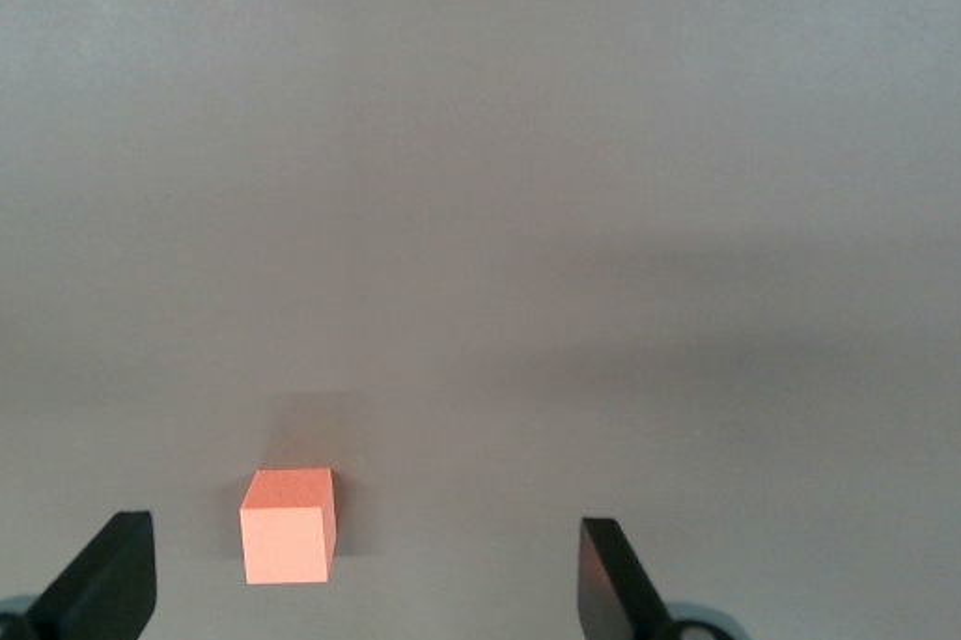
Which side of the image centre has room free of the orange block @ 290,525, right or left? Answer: Right.
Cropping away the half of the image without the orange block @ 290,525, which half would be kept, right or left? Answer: Left.
